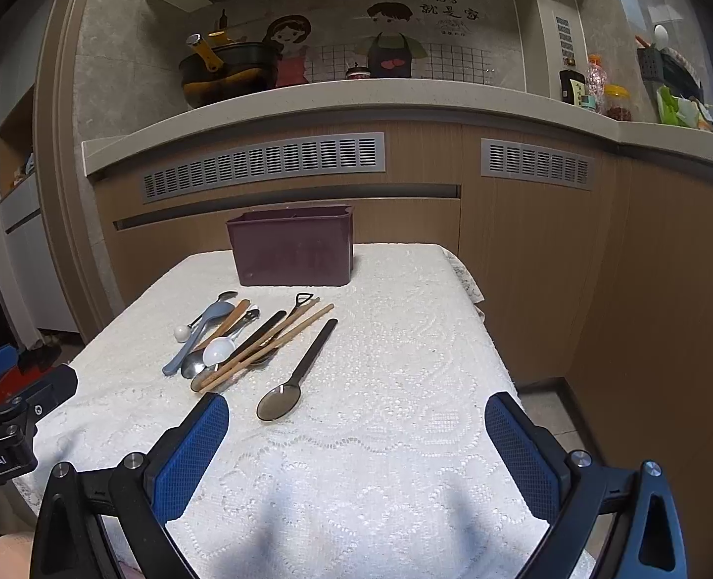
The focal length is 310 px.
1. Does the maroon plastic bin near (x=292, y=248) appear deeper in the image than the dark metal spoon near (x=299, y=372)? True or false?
True
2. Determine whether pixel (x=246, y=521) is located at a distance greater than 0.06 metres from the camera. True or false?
True
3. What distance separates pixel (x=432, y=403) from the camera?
0.236 metres
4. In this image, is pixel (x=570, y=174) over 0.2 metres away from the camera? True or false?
True
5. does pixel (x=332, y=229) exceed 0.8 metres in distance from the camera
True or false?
False
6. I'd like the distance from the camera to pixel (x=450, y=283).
0.439 metres
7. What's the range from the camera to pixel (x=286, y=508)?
0.155 metres
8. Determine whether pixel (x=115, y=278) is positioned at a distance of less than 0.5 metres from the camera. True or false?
False
